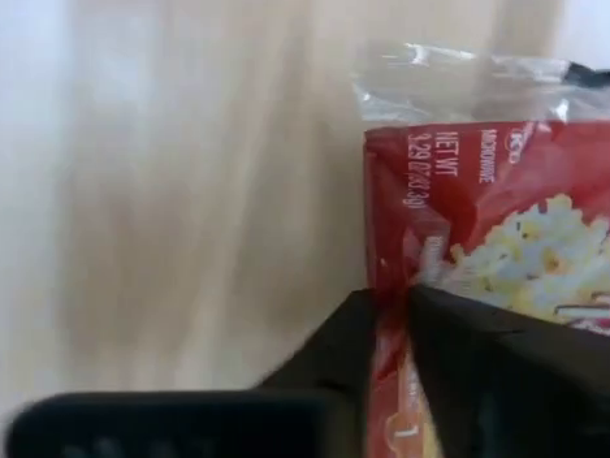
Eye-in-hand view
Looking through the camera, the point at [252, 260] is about eleven centimetres away.
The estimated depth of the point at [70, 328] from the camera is eleven centimetres.
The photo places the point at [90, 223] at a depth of eleven centimetres.
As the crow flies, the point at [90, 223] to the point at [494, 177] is ten centimetres.
